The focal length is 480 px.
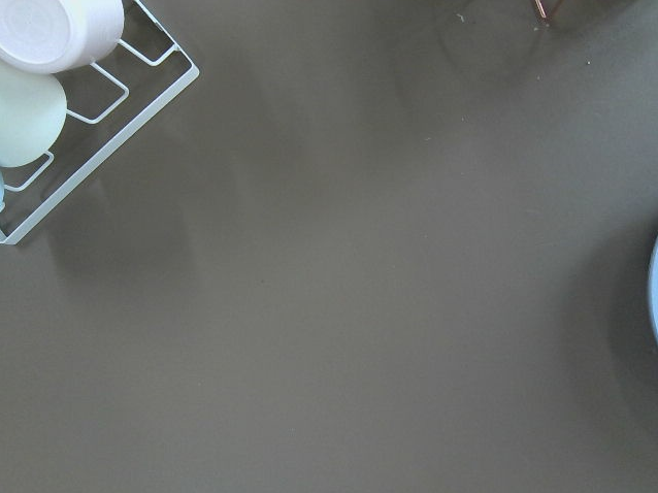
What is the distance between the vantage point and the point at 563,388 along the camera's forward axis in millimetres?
365

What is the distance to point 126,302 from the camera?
1.341 feet

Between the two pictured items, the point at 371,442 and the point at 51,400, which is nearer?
the point at 371,442

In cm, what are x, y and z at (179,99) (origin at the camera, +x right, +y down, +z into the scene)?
(-13.0, -12.8, 41.8)

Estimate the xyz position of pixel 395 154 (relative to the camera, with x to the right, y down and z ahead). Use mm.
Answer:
(55, -76, 394)

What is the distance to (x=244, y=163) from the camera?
0.407 meters

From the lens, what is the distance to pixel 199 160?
0.412 m

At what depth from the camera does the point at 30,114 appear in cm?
32.0

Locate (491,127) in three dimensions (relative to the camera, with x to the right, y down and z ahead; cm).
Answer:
(13.1, -9.6, 38.7)

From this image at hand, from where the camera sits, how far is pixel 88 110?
0.425 meters

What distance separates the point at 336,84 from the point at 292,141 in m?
0.061

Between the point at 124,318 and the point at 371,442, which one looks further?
the point at 124,318

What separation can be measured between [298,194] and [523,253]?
0.610 feet

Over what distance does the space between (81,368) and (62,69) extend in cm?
24.7

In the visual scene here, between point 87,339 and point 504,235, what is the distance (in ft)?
1.175

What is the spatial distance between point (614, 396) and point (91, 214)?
0.450m

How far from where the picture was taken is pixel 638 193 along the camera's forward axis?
0.371m

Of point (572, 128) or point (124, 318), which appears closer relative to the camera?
point (572, 128)

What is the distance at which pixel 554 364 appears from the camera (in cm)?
36.7

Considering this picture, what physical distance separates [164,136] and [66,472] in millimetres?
298

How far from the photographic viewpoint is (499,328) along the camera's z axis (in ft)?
1.227
